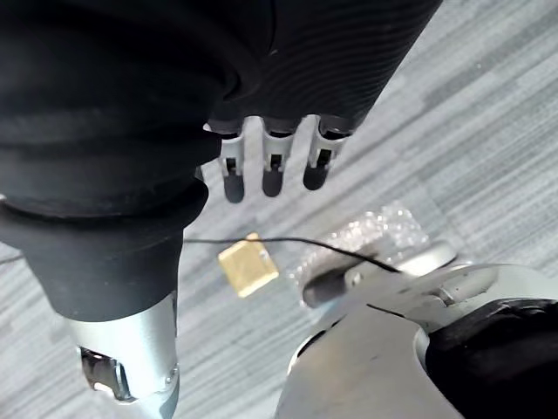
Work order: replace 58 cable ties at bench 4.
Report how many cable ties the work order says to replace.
58 cable ties

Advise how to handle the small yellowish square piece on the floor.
Grip it gently by its edges.

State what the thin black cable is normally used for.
A cable like that normally carries power or data between devices.

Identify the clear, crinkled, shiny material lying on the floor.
It looks like clear bubble wrap or similar plastic packaging.

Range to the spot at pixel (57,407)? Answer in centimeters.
69.1

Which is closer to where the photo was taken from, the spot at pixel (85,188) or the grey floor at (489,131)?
spot at pixel (85,188)

